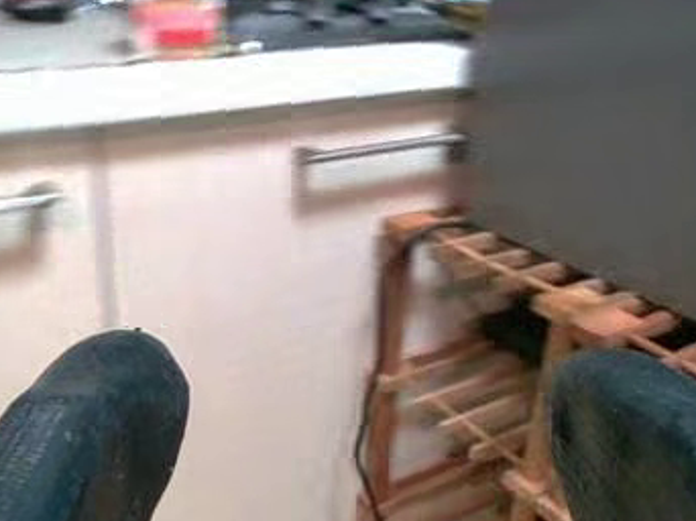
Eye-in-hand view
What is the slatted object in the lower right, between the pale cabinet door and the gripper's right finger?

A wooden rack

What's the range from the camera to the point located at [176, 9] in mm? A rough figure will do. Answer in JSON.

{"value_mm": 627}

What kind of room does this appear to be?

A kitchen

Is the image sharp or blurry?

Blurry

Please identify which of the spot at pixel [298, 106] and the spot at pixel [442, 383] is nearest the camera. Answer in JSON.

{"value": "spot at pixel [298, 106]"}

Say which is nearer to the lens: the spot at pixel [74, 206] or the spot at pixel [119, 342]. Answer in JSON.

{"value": "spot at pixel [119, 342]"}

